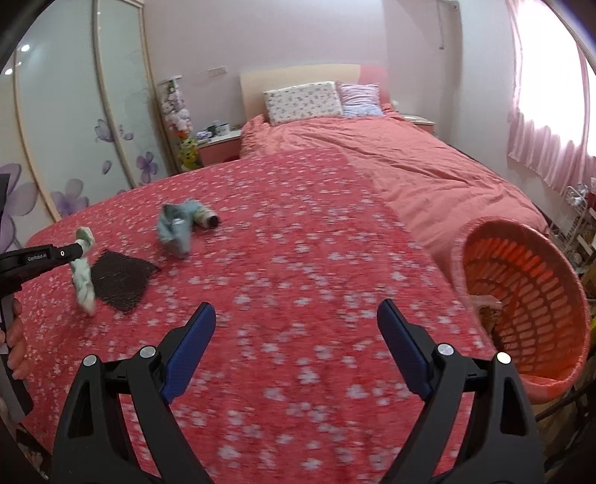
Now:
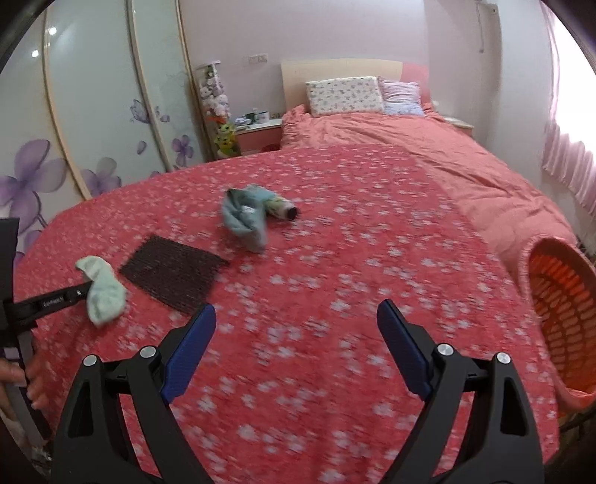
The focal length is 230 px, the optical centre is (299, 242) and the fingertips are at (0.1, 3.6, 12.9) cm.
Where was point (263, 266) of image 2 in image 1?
[186, 270]
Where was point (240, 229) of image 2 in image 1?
[165, 239]
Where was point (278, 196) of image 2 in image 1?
[204, 207]
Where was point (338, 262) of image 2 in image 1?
[247, 262]
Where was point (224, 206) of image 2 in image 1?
[159, 220]
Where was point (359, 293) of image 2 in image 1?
[261, 288]
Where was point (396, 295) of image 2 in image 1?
[296, 289]
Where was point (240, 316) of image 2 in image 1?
[164, 312]
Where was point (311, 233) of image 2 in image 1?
[229, 238]
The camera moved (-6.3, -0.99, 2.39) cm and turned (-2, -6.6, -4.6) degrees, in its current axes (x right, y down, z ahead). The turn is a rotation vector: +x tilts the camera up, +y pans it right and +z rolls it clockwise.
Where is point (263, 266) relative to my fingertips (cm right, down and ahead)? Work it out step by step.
In image 1: (186, 270)
Lens distortion: too large to triangulate
Depth by eye: about 21.5 cm
Right of the camera = (x - centre x) * depth / focal length = (263 - 299) * 21.5 / 230 = -3.4 cm
Down from the camera = (y - centre y) * depth / focal length = (266 - 242) * 21.5 / 230 = 2.2 cm
Offset = (right, down, depth) - fingertips = (-3.4, 2.2, 21.5) - (0.1, 3.6, 12.9) = (-3.5, -1.4, 8.6) cm
Between the fingers? no
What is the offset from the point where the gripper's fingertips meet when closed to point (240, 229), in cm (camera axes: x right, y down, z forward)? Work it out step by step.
In image 1: (165, 239)
Lens distortion: too large to triangulate
Depth by eye: about 22.4 cm
Right of the camera: about -5.9 cm
Down from the camera: about -1.2 cm
Offset = (right, down, depth) - fingertips = (-5.9, -1.2, 22.4) - (0.1, 3.6, 12.9) = (-6.0, -4.8, 9.5) cm
Between the fingers? no
